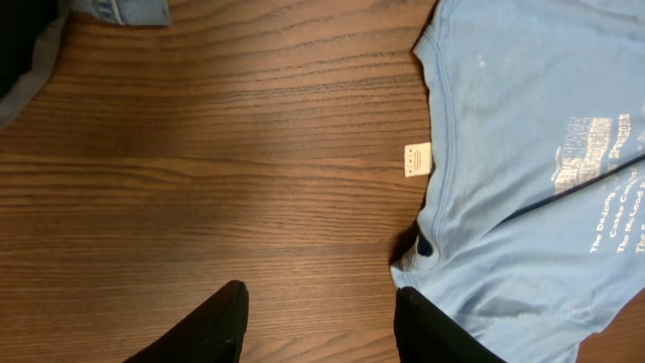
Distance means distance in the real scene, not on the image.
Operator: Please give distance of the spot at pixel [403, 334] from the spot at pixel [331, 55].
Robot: around 19.3 centimetres
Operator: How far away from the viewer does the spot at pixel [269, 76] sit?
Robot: around 22.3 centimetres
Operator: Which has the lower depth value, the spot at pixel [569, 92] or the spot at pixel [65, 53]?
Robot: the spot at pixel [65, 53]
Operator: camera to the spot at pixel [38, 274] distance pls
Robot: around 22.4 centimetres
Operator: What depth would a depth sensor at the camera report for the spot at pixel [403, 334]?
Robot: around 8.6 centimetres
